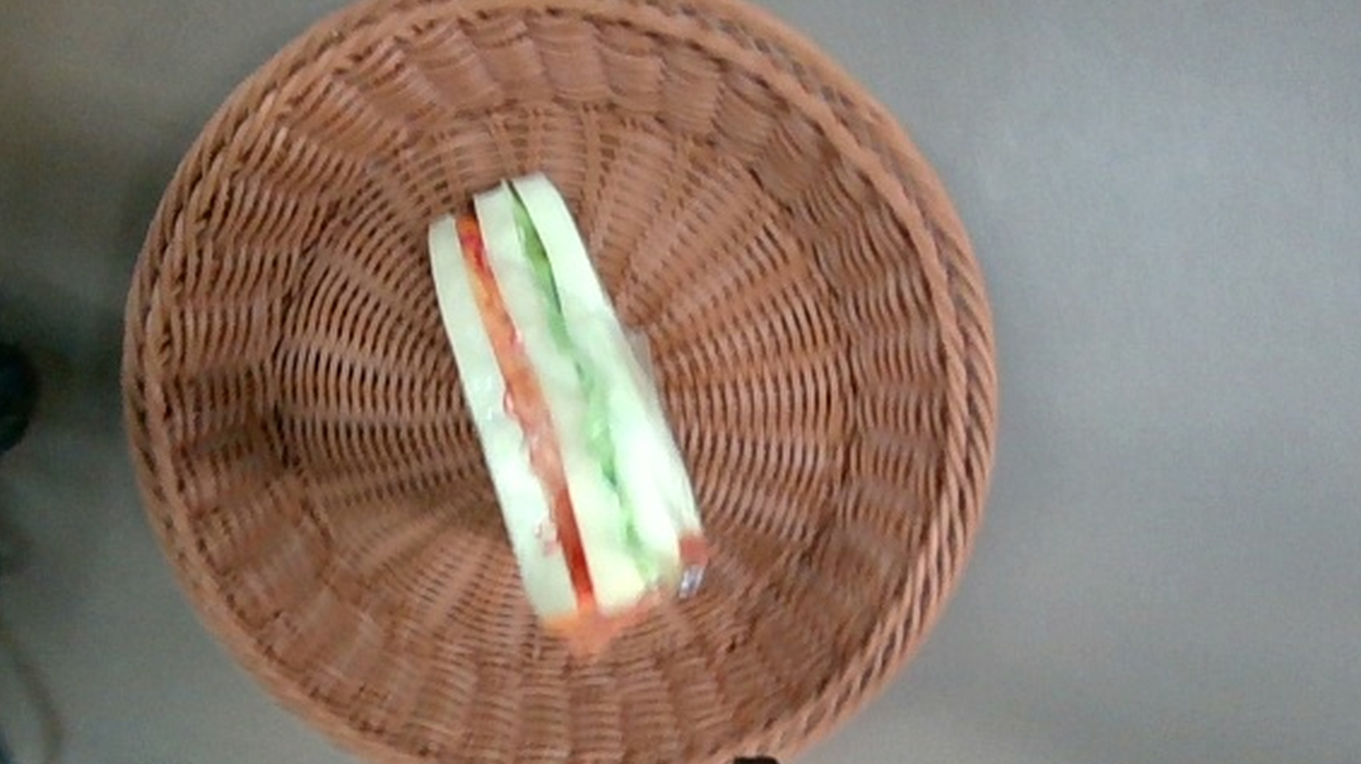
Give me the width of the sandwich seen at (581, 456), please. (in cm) 5.3 cm
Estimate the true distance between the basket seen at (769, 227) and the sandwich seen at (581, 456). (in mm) 125 mm
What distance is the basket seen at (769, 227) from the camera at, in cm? 32.7 cm
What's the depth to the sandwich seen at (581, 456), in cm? 25.7 cm
